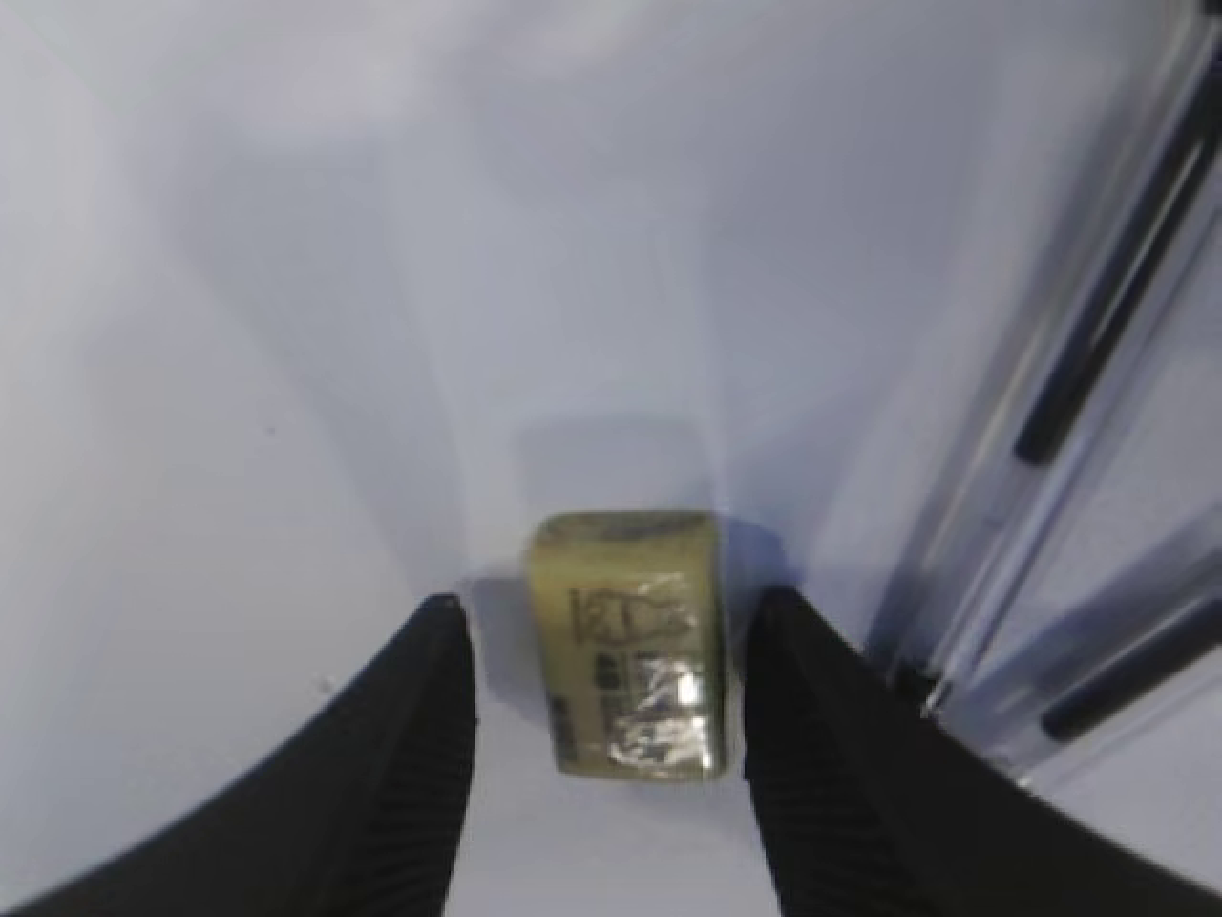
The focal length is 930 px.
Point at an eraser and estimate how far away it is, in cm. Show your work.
Location: (631, 652)
Edges: (619, 511), (637, 780)
Size in pixels = √((637 - 619)² + (780 - 511)²) = 270 px
Actual size ≈ 3.4 cm
Depth = focal length × actual size / size in pixels = 930 × 3.4 / 270 = 11.7 cm
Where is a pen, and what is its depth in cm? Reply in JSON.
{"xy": [1089, 383], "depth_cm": 10.1}
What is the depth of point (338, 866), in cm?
6.3
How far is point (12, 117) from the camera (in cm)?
10.6
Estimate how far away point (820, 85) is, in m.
0.092
